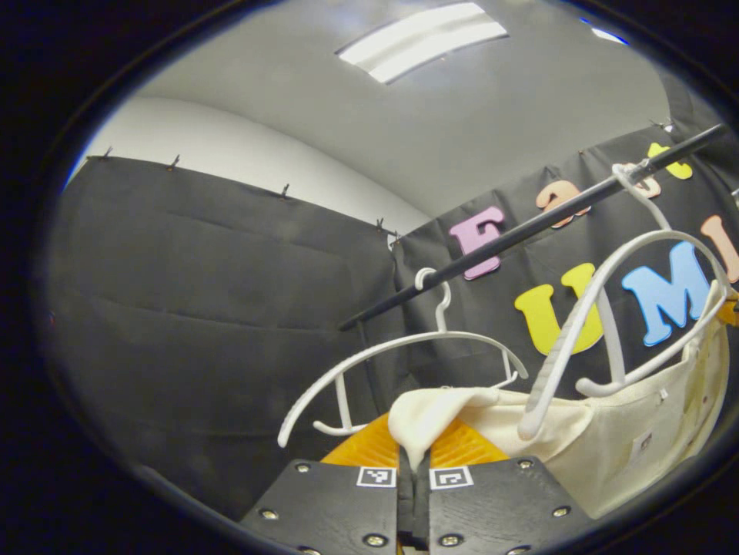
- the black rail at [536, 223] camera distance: 20.3 centimetres
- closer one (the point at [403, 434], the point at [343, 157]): the point at [403, 434]
